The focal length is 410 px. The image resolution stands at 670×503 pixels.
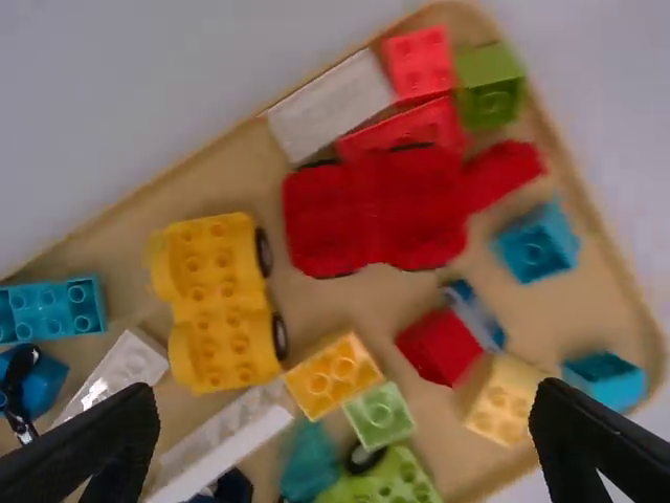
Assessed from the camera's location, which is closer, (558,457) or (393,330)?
(558,457)

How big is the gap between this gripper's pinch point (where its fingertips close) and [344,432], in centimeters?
17.7

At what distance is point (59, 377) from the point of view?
23.9 cm

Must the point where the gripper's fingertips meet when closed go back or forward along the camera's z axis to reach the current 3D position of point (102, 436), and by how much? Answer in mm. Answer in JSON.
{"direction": "back", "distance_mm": 21}

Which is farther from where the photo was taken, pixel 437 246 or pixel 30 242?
pixel 30 242

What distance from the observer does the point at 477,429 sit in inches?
9.41

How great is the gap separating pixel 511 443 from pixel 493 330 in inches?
2.68

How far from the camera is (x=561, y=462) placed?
0.272 ft

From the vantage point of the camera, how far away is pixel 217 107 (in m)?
0.231

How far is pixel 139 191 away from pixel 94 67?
2.86 inches

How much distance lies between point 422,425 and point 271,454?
0.318 ft

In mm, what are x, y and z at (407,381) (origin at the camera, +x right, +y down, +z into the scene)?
(39, 78, 253)

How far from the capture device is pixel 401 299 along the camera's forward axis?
0.810 feet

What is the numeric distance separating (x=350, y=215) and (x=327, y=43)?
0.332ft

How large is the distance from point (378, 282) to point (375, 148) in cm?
7.9

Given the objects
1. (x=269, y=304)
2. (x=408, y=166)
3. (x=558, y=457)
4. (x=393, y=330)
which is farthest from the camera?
(x=393, y=330)

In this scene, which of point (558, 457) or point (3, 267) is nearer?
point (558, 457)

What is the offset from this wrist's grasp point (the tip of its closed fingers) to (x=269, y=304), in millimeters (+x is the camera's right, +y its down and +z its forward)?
(-41, -8, 128)

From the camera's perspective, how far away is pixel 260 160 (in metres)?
0.236

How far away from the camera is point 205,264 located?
21.2cm

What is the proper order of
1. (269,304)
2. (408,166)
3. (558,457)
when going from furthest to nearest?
(269,304), (408,166), (558,457)

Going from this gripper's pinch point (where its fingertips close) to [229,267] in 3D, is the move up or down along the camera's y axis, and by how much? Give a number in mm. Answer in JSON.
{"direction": "up", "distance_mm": 28}

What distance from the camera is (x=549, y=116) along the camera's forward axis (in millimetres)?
225

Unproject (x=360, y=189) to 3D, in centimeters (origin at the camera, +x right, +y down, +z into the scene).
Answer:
(0.8, -3.4, 20.8)

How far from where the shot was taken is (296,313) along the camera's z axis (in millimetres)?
247

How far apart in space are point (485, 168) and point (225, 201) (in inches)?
5.71

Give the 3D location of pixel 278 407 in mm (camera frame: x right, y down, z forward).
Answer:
(-35, 81, 218)
